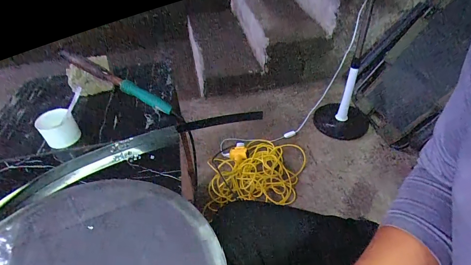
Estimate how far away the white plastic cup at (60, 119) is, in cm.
56.3
